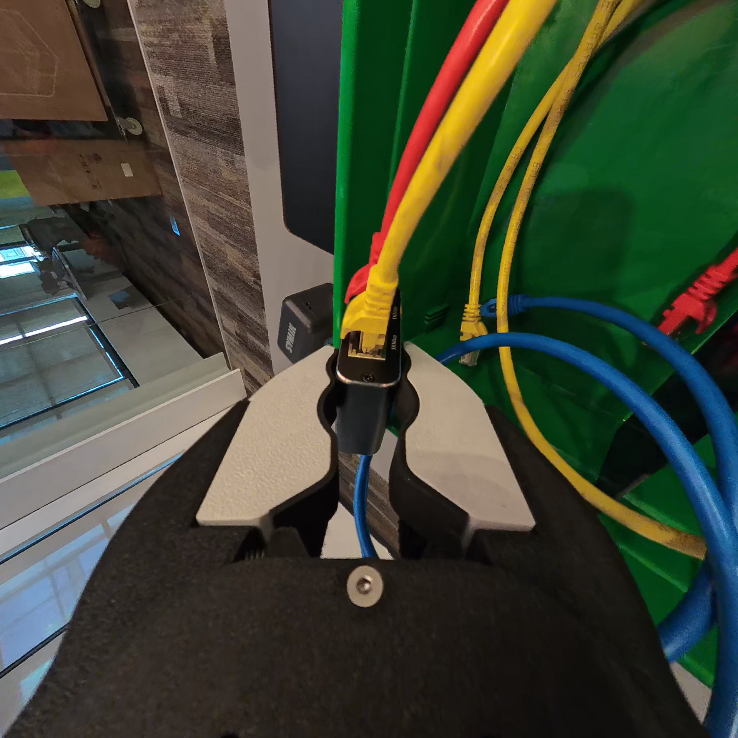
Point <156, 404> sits 2.8 m from the camera.
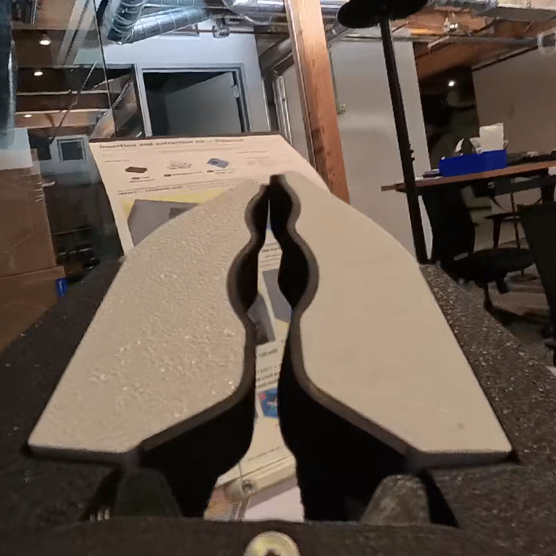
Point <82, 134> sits 3.3 m from the camera.
